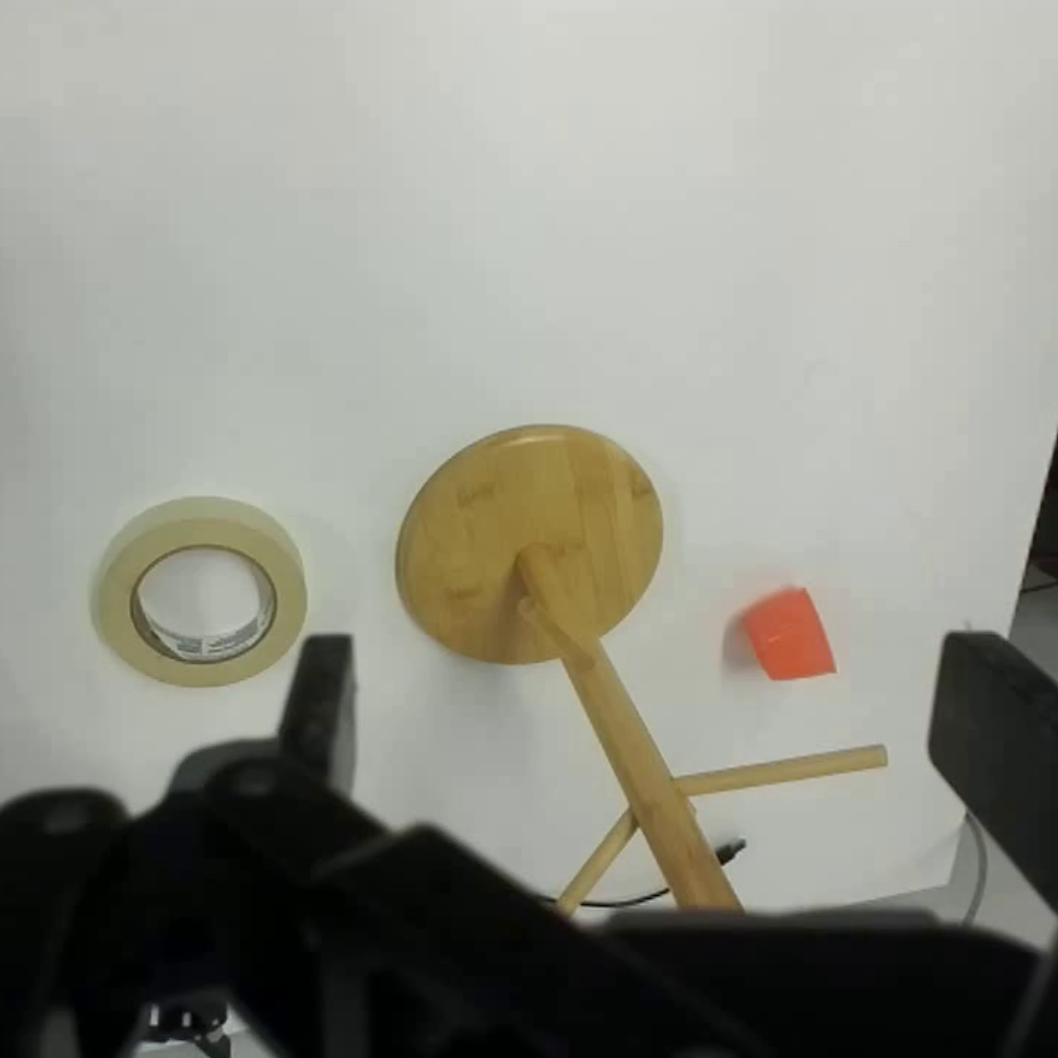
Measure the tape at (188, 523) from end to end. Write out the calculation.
Real size ≈ 11.9 cm
Edge pixels: (93, 592), (306, 592)
Apparent size = 306 − 93 = 213 px
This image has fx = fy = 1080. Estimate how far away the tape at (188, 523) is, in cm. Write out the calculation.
Depth = focal length × real size ÷ apparent size = 1080 × 11.9 ÷ 213 = 60.3 cm
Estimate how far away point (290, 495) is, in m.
0.61
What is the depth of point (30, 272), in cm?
52.2
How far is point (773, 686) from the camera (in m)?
0.75
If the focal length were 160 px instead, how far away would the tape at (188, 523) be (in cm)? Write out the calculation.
Depth = focal length × real size ÷ apparent size = 160 × 11.9 ÷ 213 = 8.9 cm
